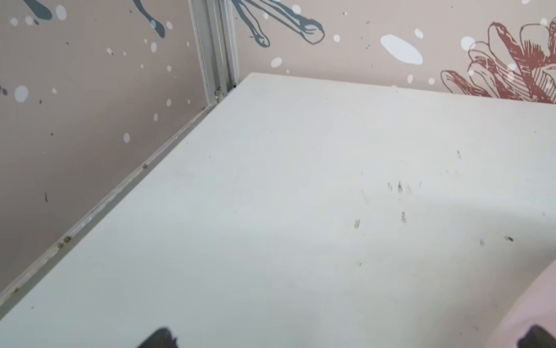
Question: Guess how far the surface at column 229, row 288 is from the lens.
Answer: 9.9 inches

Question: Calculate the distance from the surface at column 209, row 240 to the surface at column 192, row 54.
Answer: 12.4 inches

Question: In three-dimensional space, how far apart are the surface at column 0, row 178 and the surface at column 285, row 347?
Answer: 10.2 inches

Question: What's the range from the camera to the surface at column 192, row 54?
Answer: 20.3 inches

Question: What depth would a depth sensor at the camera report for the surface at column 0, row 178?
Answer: 12.6 inches

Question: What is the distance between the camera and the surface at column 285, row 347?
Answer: 8.5 inches

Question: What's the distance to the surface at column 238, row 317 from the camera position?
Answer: 9.2 inches

